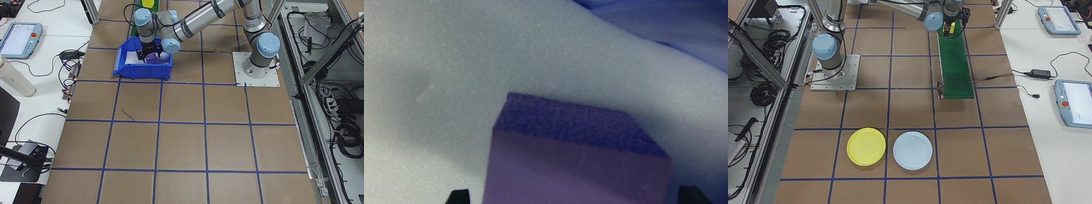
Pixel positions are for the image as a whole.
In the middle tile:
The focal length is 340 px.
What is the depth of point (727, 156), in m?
0.175
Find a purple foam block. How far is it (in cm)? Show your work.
Position in the image: (573, 192)
Opposite edges: (487, 170), (665, 194)
Span in the image = √((665 - 487)² + (194 - 170)²) = 180 px
Actual span ≈ 6.0 cm
Depth = focal length × actual span / span in the image = 340 × 6.0 / 180 = 11.3 cm
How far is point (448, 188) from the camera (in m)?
0.174
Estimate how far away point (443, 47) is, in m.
0.165
